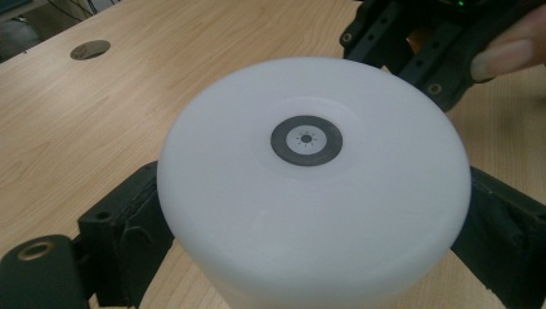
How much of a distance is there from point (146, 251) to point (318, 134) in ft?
0.18

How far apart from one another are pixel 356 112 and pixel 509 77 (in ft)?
1.01

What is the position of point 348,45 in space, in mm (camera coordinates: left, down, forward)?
(-44, -62, 159)

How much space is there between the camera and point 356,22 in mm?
156

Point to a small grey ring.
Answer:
(307, 140)

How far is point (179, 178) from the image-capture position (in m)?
0.06

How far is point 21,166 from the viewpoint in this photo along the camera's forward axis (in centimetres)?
23.2

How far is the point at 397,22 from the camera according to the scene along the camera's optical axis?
0.480 ft

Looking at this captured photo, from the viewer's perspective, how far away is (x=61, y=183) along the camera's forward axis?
0.22 m

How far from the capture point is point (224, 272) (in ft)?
0.17

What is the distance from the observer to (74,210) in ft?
0.66

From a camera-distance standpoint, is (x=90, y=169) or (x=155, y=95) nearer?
(x=90, y=169)

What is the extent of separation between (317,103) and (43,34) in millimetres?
2034

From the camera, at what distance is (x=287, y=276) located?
0.157 feet

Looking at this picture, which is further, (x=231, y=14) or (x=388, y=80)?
(x=231, y=14)

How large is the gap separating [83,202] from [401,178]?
22.5cm

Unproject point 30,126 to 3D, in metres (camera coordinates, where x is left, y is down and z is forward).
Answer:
(0.231, -0.026, 0.265)

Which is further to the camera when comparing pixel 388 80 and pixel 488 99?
pixel 488 99
